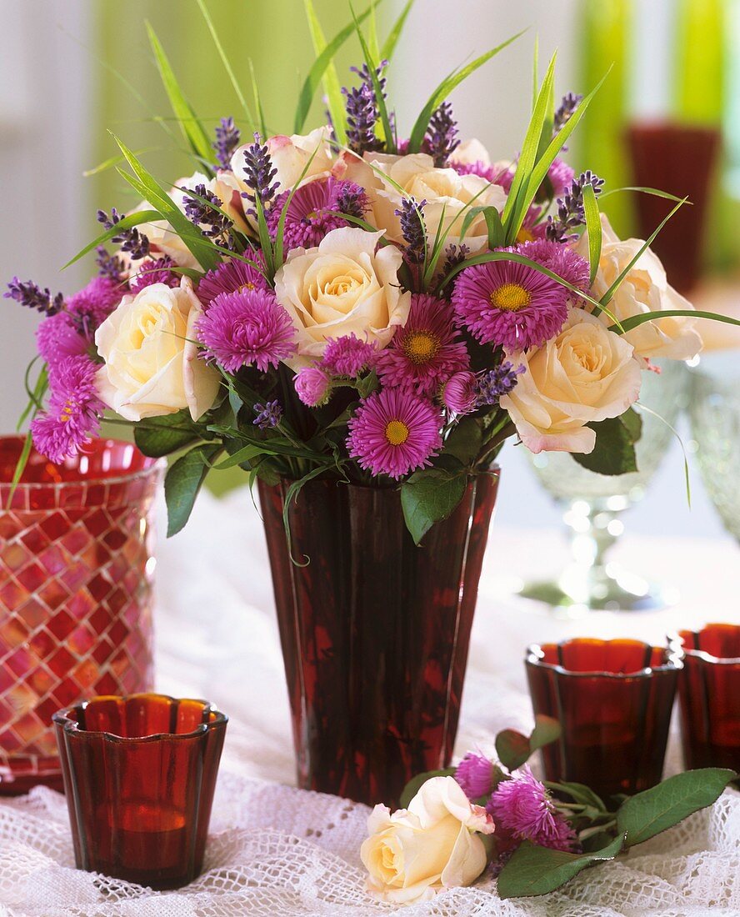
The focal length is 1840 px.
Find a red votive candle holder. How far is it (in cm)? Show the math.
Position in the image: (142, 784)
Endpoints: (136, 694), (145, 885)
Apparent size = √((145 - 136)² + (885 - 694)²) = 191 px
Physical size ≈ 8.9 cm
Depth = focal length × physical size / apparent size = 1840 × 8.9 / 191 = 85.7 cm
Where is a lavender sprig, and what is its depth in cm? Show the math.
Position in the image: (364, 110)
Endpoints: (359, 155), (366, 63)
Apparent size = √((366 - 359)² + (155 - 63)²) = 92 px
Physical size ≈ 4.4 cm
Depth = focal length × physical size / apparent size = 1840 × 4.4 / 92 = 88.0 cm
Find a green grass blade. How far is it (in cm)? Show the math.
Position in the image: (180, 101)
Endpoints: (147, 24), (206, 159)
Apparent size = √((206 - 147)² + (159 - 24)²) = 147 px
Physical size ≈ 7.7 cm
Depth = focal length × physical size / apparent size = 1840 × 7.7 / 147 = 96.4 cm
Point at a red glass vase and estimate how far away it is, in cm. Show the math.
Position in the image: (372, 629)
Endpoints: (370, 803), (375, 488)
Apparent size = √((375 - 370)² + (803 - 488)²) = 315 px
Physical size ≈ 15.8 cm
Depth = focal length × physical size / apparent size = 1840 × 15.8 / 315 = 92.3 cm
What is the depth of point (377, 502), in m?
0.90
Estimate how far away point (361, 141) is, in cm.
88.9
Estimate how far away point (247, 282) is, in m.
0.85
